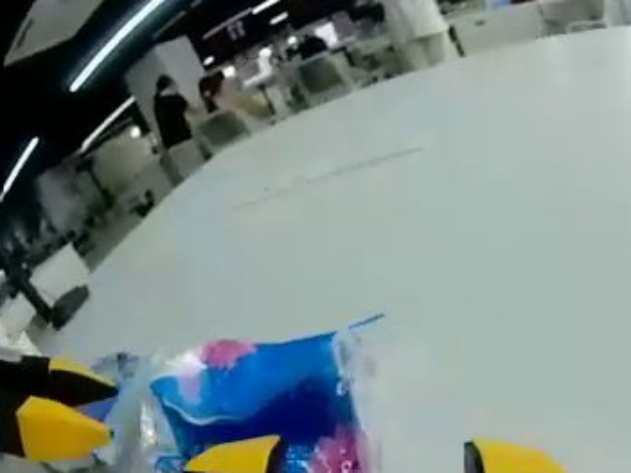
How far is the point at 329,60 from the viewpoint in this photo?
245.8cm

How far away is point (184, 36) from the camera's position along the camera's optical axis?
4912 mm

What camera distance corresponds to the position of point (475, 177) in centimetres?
29.9

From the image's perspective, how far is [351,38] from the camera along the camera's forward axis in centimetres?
300.2

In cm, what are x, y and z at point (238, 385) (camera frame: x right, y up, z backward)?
(-4.7, -8.6, -20.8)

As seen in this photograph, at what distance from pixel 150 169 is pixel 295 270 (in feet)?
14.583

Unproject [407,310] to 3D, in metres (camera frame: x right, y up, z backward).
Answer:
(0.052, -0.042, -0.209)

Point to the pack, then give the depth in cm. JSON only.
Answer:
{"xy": [268, 416], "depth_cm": 16.1}

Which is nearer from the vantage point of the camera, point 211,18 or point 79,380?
point 79,380

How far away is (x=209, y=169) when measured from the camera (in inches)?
40.36

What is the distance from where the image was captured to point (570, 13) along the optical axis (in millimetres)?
2283

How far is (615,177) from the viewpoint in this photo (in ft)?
0.675

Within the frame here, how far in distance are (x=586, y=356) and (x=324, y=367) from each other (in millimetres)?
113

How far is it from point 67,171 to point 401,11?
4814 mm

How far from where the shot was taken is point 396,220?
299 mm

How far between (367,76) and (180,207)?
2303 millimetres

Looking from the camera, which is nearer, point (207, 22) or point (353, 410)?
point (353, 410)

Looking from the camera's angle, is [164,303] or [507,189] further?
[164,303]
